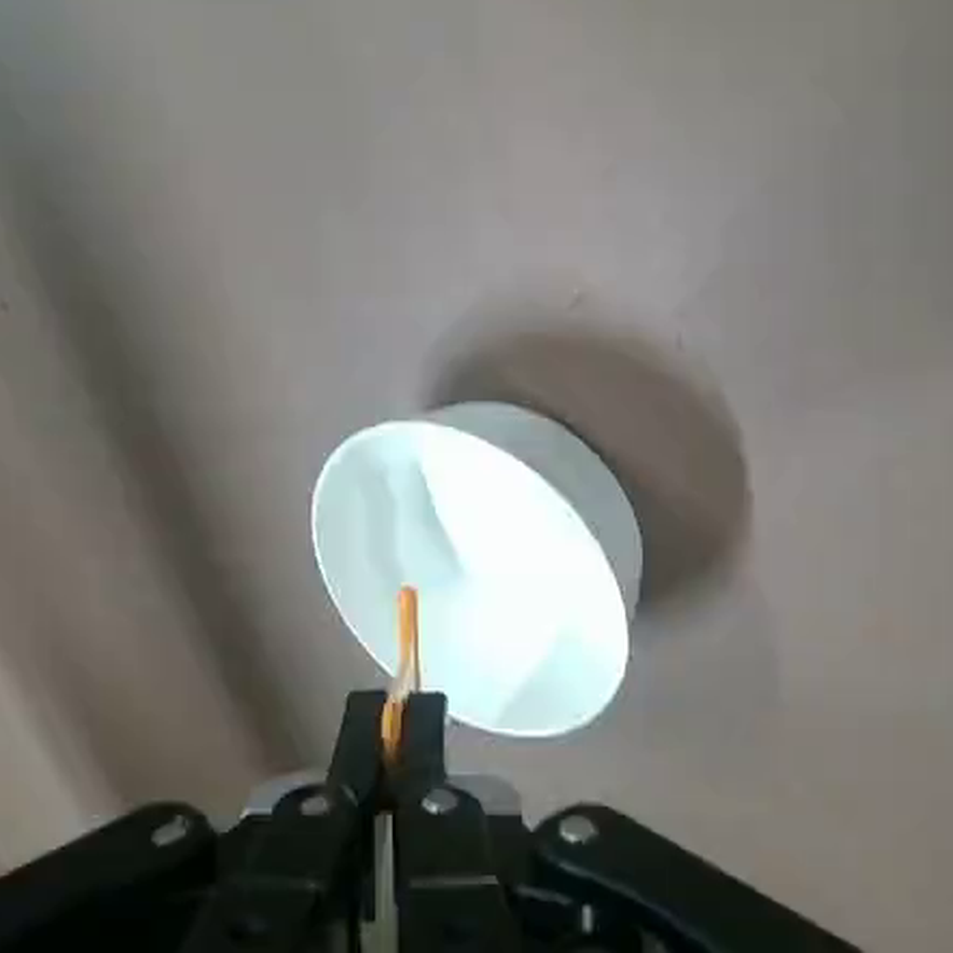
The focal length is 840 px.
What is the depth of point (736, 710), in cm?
28.9
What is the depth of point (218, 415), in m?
0.371
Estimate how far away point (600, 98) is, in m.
0.226
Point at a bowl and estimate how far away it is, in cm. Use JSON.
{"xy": [477, 568], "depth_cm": 31.5}
